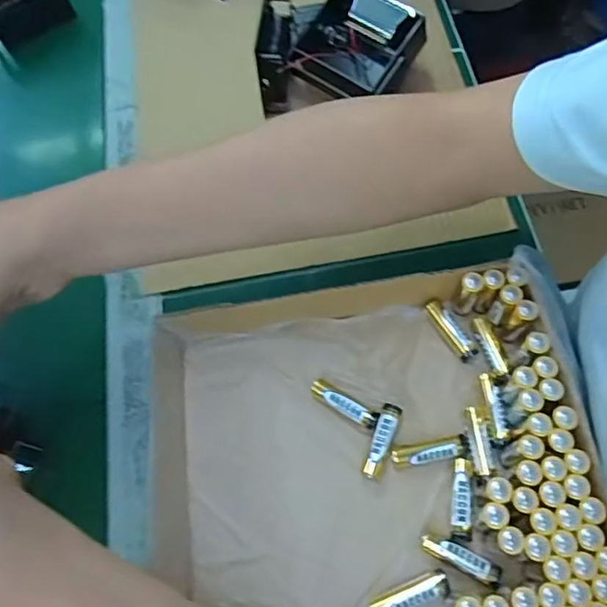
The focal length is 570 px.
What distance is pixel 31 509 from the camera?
0.291m

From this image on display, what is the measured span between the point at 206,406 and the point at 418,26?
0.351m

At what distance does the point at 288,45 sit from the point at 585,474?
409 millimetres

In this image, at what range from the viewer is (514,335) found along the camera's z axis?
0.395m

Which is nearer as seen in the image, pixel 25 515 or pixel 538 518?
pixel 25 515

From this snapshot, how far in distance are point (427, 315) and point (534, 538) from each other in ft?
0.529

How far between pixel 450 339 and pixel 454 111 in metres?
0.159

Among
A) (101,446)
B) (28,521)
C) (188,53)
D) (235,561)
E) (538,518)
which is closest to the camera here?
(28,521)

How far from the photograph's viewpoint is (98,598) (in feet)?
0.883

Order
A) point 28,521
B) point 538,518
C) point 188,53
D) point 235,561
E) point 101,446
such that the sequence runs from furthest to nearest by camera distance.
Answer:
point 188,53, point 101,446, point 235,561, point 538,518, point 28,521

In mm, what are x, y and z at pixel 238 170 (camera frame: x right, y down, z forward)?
(-37, -76, 322)

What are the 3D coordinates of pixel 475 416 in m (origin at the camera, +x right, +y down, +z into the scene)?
(0.115, 0.075, 0.374)

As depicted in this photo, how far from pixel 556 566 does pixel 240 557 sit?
0.187 m

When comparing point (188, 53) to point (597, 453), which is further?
point (188, 53)

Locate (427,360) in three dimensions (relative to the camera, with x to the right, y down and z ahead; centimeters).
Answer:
(8.9, 4.0, 40.4)

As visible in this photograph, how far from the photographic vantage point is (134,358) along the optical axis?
43.3 cm

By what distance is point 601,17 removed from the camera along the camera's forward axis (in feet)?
4.674

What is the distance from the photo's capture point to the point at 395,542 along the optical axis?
0.361m

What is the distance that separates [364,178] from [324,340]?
5.28 inches

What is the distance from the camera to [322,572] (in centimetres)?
35.9

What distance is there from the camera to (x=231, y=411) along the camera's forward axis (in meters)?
0.397

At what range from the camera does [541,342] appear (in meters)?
0.352

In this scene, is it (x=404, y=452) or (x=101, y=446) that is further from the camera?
(x=101, y=446)
